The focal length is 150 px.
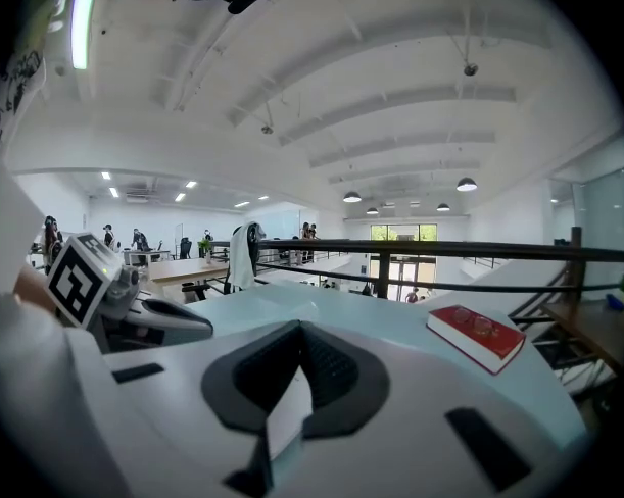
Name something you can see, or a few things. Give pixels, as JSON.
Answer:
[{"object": "red hardback", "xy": [476, 335]}]

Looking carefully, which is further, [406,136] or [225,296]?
[406,136]

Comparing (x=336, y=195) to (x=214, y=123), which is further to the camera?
(x=336, y=195)

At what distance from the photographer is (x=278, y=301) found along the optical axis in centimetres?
69.2

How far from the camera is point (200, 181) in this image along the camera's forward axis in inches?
96.47

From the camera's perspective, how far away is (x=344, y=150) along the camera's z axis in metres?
4.060

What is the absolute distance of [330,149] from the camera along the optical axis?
13.222ft

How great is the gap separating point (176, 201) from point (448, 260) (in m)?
10.316

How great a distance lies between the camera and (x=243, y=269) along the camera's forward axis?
3.240ft

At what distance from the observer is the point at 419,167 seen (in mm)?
4049

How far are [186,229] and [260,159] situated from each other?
3889mm

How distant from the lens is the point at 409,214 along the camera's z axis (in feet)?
17.851

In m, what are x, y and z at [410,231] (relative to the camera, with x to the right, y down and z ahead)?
(3.909, -0.701, 5.590)

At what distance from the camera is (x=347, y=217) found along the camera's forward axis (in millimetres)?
6382

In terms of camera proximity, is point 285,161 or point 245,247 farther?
point 285,161

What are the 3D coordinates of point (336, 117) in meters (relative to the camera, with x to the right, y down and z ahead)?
(0.550, -2.805, 2.698)

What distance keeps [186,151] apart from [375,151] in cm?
447.9

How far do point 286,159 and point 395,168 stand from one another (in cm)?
351.1
